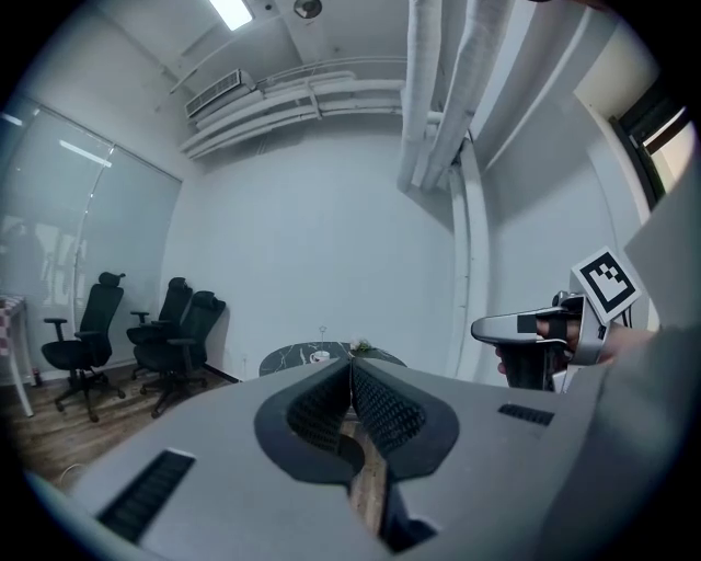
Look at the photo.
**Question:** The spot at column 344, row 334 nearer to the lens than the spot at column 300, row 159?
**Answer:** yes

**Question:** Quick sanity check: the spot at column 348, row 142 more than 3.8 feet out from the camera?
**Answer:** yes

**Question:** does the spot at column 277, row 263 sit further than 2 feet away from the lens
**Answer:** yes

**Question:** Estimate depth: the spot at column 220, row 210. Give it in feet.
**Answer:** around 5.6 feet

**Question:** is the spot at column 241, row 183 further away than 3.3 feet from cam
**Answer:** yes

